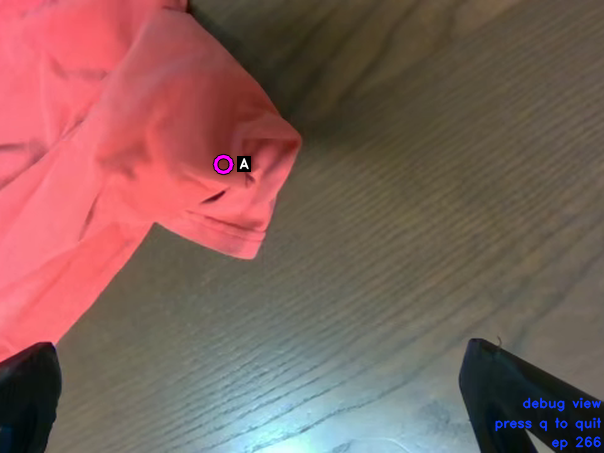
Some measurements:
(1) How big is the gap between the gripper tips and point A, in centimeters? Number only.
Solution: 15.3
